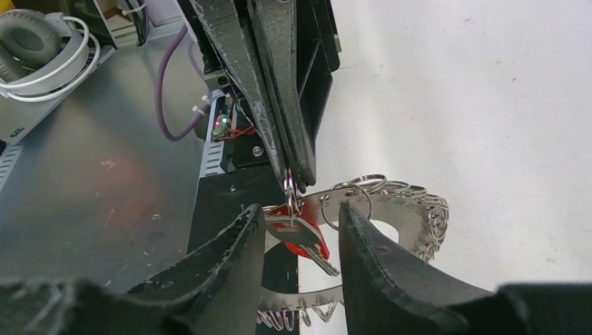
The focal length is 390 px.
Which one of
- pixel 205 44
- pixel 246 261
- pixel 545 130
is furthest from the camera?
pixel 545 130

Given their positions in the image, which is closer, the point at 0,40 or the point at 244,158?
the point at 244,158

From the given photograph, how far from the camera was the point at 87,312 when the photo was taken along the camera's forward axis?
32 millimetres

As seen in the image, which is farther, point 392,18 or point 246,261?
point 392,18

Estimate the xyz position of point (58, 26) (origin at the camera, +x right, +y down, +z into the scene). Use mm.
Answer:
(-438, -260, 727)

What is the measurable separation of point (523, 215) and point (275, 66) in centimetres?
31.2

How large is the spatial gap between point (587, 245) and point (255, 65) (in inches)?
13.33

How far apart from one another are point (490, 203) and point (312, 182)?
0.281 metres

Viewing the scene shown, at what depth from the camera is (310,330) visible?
35.6cm

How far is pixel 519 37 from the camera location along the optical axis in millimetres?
499

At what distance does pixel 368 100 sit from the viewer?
1.657ft

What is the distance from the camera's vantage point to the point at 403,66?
525 millimetres

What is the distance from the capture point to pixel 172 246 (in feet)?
1.486

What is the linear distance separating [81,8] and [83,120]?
0.241 metres

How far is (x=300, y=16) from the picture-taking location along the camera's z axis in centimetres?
19.7

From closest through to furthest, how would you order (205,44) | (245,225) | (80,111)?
(245,225)
(205,44)
(80,111)

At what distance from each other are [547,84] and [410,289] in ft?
1.564

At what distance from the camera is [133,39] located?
75.2cm

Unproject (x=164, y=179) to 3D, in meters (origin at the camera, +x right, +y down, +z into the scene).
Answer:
(-0.172, 0.016, 0.519)

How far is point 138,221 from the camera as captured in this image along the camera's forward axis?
0.489m

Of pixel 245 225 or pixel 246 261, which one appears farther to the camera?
pixel 245 225

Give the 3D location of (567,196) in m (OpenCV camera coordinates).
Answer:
(0.259, 0.028, 0.364)

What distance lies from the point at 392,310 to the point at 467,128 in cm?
43.1
